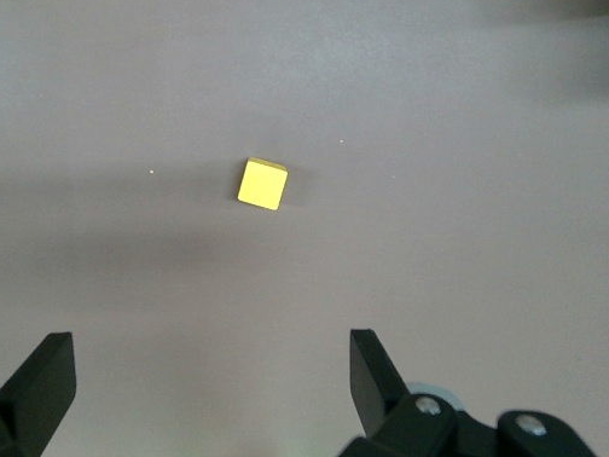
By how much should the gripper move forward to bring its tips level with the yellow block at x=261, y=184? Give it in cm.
39.3 cm
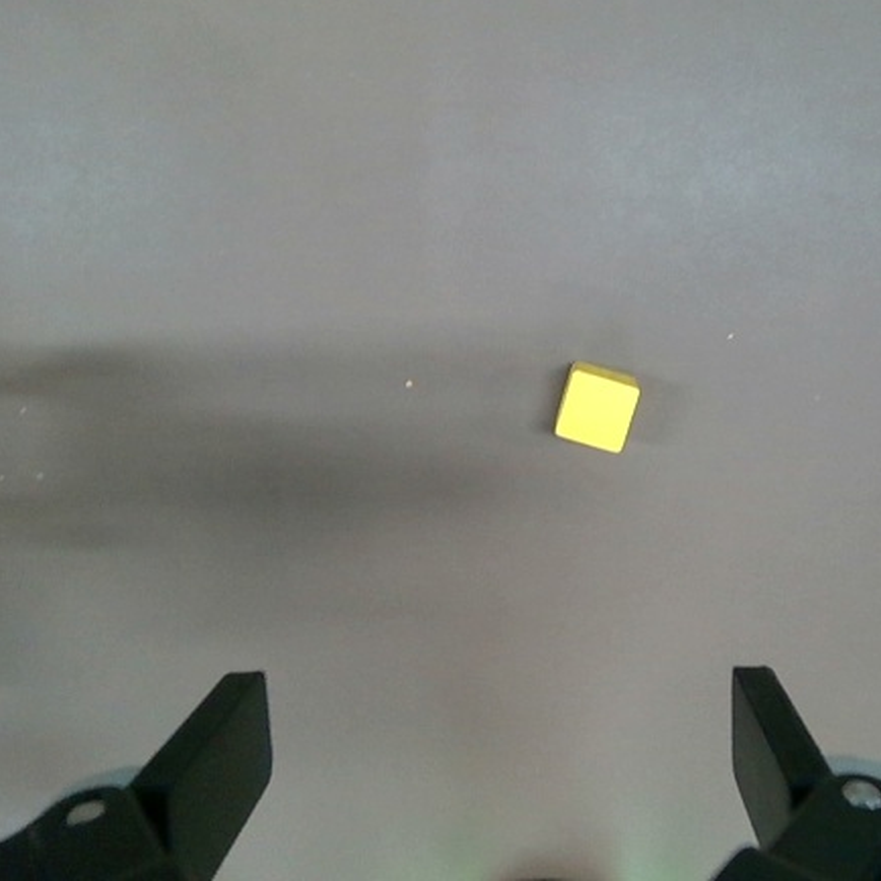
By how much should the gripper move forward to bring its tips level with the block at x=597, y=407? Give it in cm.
39.3 cm
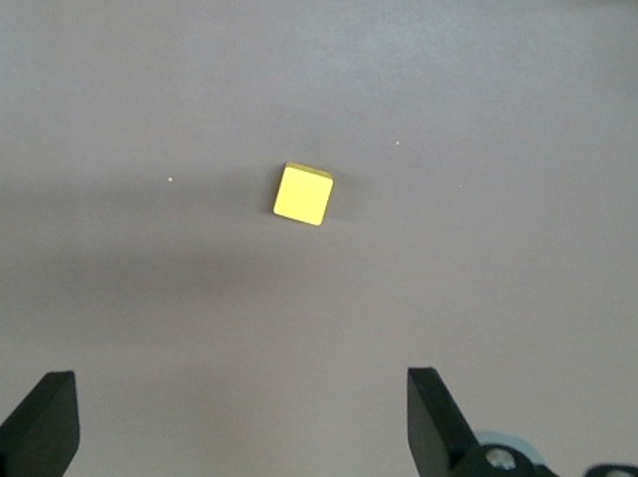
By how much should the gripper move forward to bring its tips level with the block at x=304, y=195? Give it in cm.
39.3 cm
